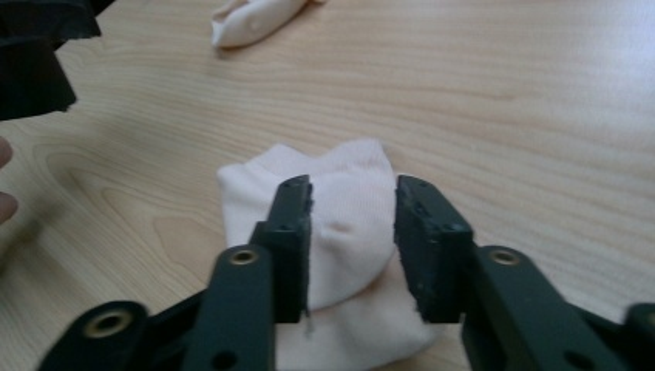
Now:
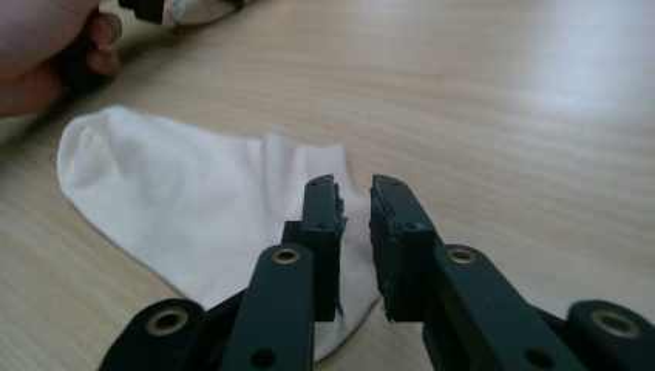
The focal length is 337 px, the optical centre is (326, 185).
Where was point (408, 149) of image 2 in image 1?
[475, 191]
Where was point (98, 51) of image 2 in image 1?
moved
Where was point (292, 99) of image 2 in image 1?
[338, 127]
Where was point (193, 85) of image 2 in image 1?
[234, 110]
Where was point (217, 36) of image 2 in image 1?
[256, 52]
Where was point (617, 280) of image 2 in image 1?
out of view
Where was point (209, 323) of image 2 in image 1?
on the gripper
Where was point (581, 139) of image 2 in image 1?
out of view
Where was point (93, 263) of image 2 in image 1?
hidden
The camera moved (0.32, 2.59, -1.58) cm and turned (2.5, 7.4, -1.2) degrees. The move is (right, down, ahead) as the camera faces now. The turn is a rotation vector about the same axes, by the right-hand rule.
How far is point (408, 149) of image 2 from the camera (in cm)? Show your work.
Match in image 1: (475, 191)
Lens distortion: small
Corrected for the turn = (475, 191) rotated by (-2.5, -7.4, 1.2) degrees = (425, 208)
Parallax in y = 208 - 149 = 59 px
Pixels from centre = 208 - 185 = 23 px
Depth = (focal length * move down - pixels from centre * move ahead) / parallax = (337 * 2.59 - 23 * (-1.58)) / 59 = (872.83 - (-36.34)) / 59 = 909.17 / 59 = 15.4 cm
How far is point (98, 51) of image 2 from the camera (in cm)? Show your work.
Match in image 1: it moved, so can't triangulate
Depth ~ 23.1 cm
